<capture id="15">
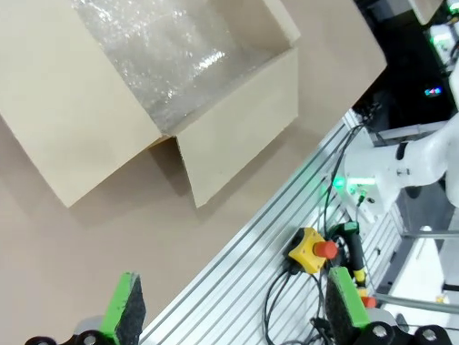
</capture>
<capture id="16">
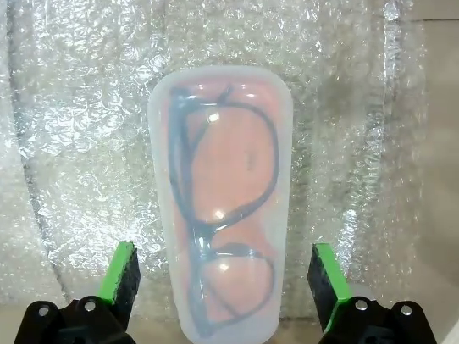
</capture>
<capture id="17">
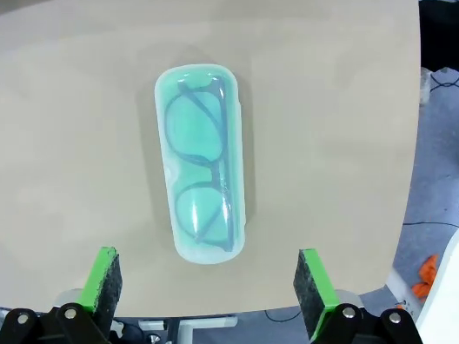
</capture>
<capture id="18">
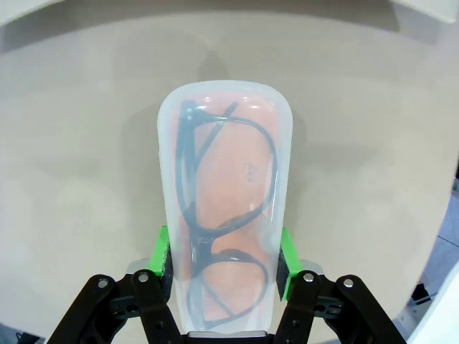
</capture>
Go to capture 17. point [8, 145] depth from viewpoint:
24.0 centimeters.
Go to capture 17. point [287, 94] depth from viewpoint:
24.9 centimeters.
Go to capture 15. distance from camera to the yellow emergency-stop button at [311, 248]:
69.1 centimeters.
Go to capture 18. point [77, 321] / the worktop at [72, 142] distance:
13.0 centimeters.
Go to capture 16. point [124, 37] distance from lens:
13.4 centimeters.
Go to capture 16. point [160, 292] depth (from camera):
19.6 centimeters.
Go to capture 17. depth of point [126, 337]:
141.9 centimeters.
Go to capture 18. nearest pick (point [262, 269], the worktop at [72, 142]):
Point [262, 269].
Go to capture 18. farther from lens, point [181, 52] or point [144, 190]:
Point [144, 190].
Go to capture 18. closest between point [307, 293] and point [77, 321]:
Point [77, 321].
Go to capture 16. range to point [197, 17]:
13.1 centimeters.
